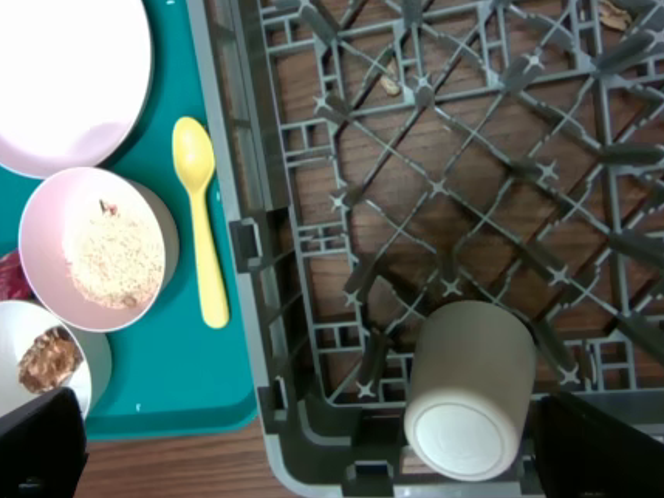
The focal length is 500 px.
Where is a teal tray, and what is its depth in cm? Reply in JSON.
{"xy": [180, 392], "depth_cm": 41.3}
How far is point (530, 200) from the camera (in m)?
0.324
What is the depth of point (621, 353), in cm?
31.9
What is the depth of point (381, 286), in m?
0.353
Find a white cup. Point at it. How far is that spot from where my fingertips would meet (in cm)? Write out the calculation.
Where the fingertips would meet: pixel (307, 417), depth: about 9.5 cm
White cup: pixel (475, 350), depth: about 27.3 cm
Ahead = object depth - fingertip depth = 27.3 - 9.5 = 17.8 cm
Right of the fingertips: about 9.1 cm
Down from the fingertips: about 2.9 cm
Distance = sqrt(ahead^2 + right^2 + down^2) = sqrt(17.8^2 + 9.1^2 + 2.9^2) = 20.2 cm
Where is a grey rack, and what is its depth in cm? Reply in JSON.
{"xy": [576, 141], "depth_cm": 31.1}
